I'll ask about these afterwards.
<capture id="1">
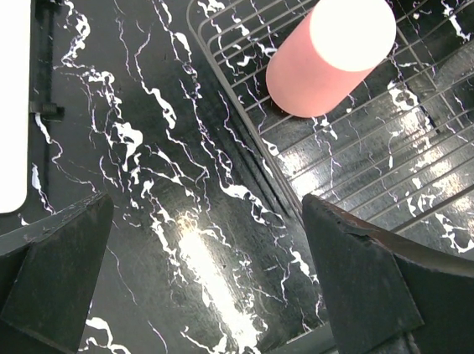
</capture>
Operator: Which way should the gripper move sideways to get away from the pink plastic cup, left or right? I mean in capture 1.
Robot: left
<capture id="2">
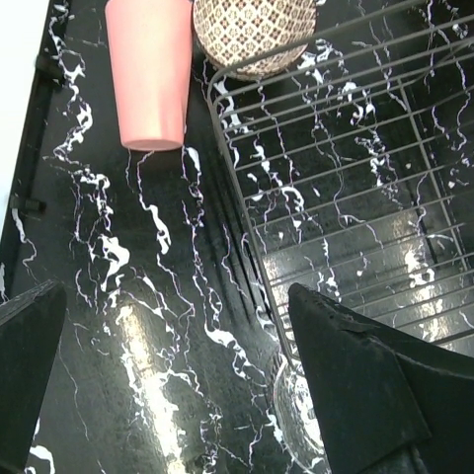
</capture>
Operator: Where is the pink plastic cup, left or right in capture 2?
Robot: left
